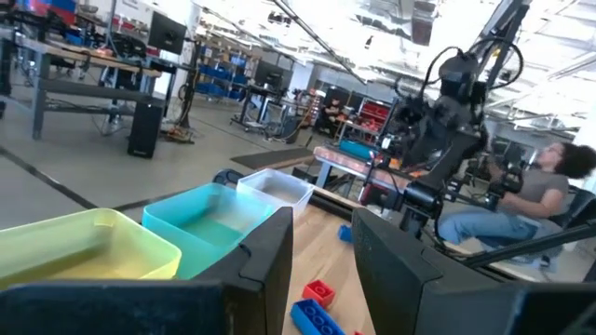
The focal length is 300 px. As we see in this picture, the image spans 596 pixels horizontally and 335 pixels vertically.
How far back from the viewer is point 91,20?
137.61 inches

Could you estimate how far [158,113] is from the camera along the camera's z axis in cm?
318.6

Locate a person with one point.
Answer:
(549, 187)

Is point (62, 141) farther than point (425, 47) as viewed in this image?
No

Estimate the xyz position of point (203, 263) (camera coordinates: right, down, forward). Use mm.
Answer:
(-114, 110, 355)

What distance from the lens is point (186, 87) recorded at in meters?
5.080

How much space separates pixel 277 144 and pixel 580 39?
4.644 meters

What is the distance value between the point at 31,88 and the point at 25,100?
19.0cm

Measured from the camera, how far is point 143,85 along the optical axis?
3725 mm

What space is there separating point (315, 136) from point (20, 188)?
14.035ft

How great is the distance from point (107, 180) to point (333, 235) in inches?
98.49

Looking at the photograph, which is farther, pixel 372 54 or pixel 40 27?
pixel 372 54

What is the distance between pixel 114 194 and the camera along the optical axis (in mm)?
2314

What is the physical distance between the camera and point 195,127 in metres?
5.437

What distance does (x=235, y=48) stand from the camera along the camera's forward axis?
5.466 m

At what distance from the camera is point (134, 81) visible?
3729 mm

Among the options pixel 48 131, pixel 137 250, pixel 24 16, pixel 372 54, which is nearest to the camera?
pixel 137 250

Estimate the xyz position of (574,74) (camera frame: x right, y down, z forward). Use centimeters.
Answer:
(371.7, -129.6, 405.3)
